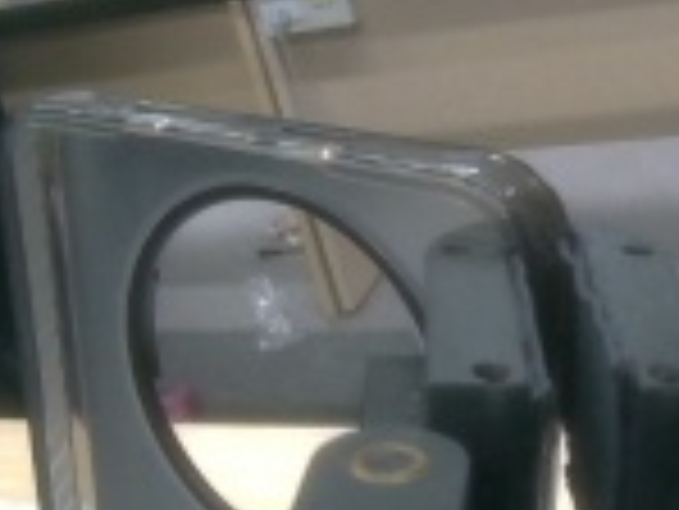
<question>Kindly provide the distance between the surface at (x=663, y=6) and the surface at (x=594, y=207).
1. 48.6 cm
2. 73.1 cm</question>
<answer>2</answer>
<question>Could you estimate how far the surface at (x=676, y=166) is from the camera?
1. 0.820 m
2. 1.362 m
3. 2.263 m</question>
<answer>3</answer>
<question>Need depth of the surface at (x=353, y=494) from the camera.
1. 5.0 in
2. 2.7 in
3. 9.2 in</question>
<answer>2</answer>
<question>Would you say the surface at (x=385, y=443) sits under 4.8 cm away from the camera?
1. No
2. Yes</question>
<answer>1</answer>
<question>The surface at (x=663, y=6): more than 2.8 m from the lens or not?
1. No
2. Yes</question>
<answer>1</answer>
